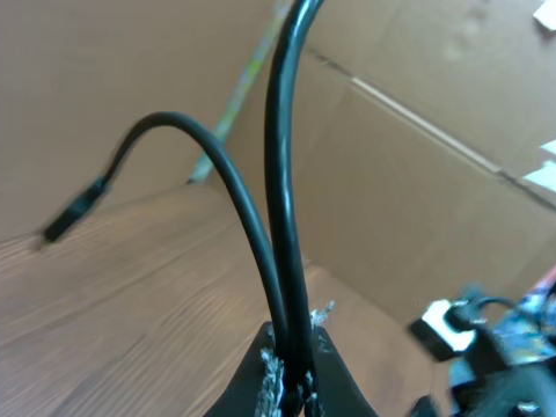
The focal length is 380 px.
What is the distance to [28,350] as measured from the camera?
485mm

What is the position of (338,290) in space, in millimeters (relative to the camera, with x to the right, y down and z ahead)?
(152, 203, 928)

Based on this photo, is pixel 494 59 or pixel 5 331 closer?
pixel 5 331

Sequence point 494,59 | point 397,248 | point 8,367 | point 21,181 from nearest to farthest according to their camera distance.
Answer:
1. point 8,367
2. point 21,181
3. point 494,59
4. point 397,248

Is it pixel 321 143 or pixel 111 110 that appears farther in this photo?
pixel 321 143

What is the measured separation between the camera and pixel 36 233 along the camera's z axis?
25.31 inches

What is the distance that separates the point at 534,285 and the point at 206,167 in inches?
33.20

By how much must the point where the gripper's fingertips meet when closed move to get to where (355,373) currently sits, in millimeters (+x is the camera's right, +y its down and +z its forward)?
(144, 285, 622)

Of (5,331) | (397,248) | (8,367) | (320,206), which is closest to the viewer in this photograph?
(8,367)

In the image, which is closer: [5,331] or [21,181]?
[5,331]

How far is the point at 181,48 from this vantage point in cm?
67.2

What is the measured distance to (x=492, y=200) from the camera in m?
0.768

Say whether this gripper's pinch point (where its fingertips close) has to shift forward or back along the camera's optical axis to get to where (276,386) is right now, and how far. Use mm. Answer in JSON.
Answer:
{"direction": "back", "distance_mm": 30}

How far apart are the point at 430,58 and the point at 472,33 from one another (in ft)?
0.288

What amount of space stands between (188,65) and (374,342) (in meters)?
0.691

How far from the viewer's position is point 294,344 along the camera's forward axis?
8.0 centimetres

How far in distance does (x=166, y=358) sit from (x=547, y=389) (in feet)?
1.610

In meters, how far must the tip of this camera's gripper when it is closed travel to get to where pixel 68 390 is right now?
0.490

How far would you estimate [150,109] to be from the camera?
0.703 meters

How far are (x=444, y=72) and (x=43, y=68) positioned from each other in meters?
0.697

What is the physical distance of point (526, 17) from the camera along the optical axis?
0.674 metres

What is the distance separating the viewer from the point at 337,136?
0.880 m

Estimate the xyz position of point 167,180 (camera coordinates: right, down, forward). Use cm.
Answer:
(-26.2, -6.7, 91.5)

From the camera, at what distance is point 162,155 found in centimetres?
83.5

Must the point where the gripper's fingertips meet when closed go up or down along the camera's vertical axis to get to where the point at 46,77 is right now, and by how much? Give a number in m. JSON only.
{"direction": "up", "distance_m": 0.202}

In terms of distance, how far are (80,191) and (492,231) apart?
2.684 feet

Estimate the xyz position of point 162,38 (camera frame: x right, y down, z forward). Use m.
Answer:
(-0.187, -0.276, 0.622)
